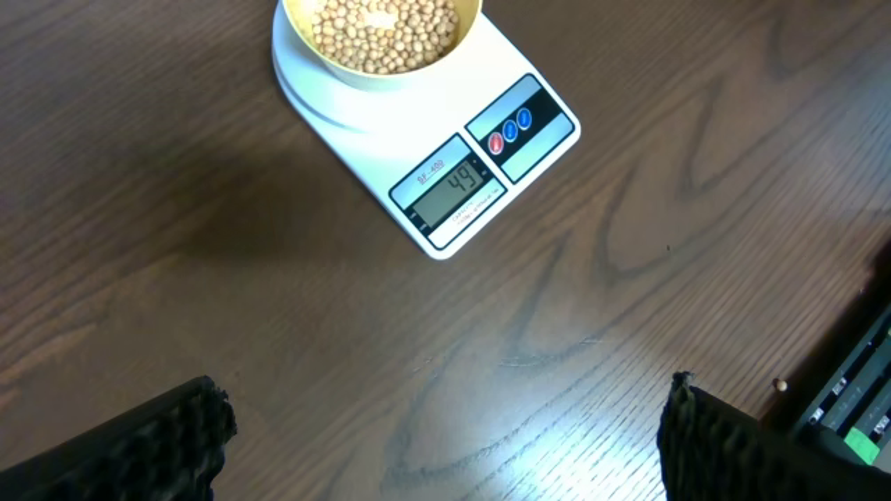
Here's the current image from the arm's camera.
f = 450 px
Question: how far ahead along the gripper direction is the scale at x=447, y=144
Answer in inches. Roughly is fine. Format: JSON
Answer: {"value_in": 10}

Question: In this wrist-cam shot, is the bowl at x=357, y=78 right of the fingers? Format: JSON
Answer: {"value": false}

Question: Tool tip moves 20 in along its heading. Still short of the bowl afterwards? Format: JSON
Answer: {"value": false}

